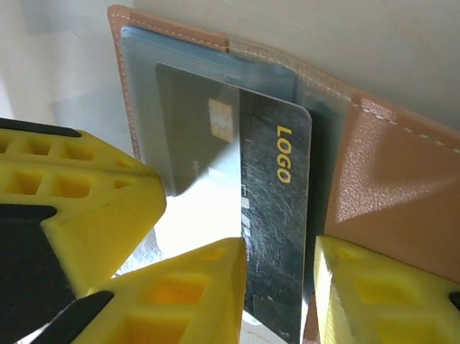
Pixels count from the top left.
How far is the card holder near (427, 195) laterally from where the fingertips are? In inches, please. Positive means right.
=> +1
